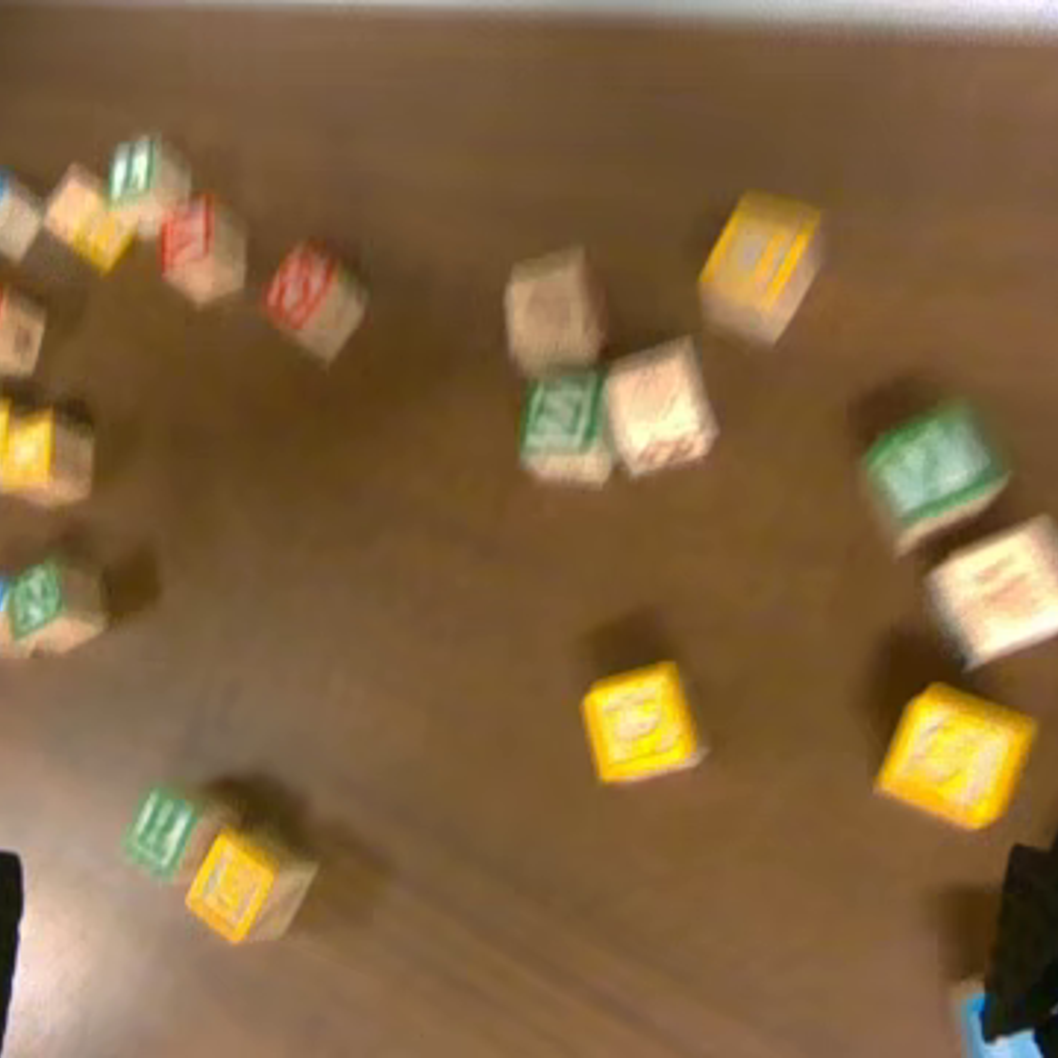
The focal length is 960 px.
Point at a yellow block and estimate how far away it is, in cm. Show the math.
Position in the image: (959, 745)
Opposite edges: (934, 812), (979, 700)
Size in the image = sqrt((979 - 934)^2 + (812 - 700)^2) = 121 px
True size ≈ 3.7 cm
Distance = focal length * true size / size in the image = 960 * 3.7 / 121 = 29.4 cm
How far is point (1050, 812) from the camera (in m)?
0.298
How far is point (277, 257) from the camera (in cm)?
49.1
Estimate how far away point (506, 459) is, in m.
0.407
